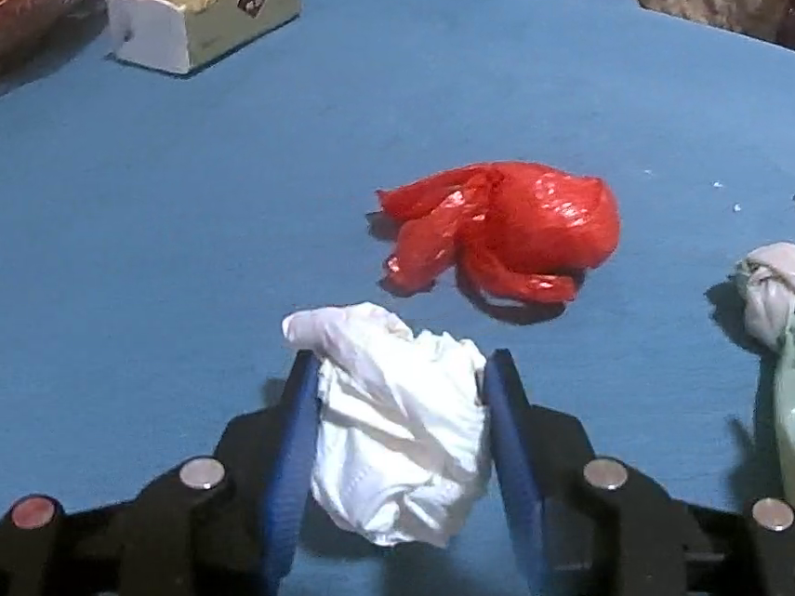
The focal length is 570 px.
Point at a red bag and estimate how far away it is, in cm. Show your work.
Location: (521, 226)
Opposite edges: (398, 221), (618, 240)
Apparent span = sqrt((618 - 398)**2 + (240 - 221)**2) = 221 px
Physical span ~ 7.9 cm
Distance from the camera = focal length * physical span / apparent span = 570 * 7.9 / 221 = 20.4 cm
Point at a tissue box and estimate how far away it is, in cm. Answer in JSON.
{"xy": [175, 24], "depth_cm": 31.5}
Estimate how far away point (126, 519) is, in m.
0.06
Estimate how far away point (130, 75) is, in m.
0.35
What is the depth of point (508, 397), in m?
0.10
